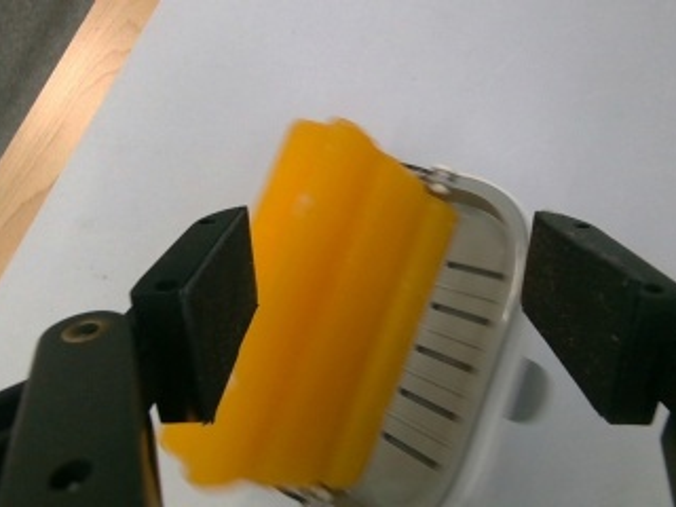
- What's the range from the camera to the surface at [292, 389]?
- 144 mm
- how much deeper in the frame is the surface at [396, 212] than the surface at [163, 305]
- 83 mm
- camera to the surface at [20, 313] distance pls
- 244 mm
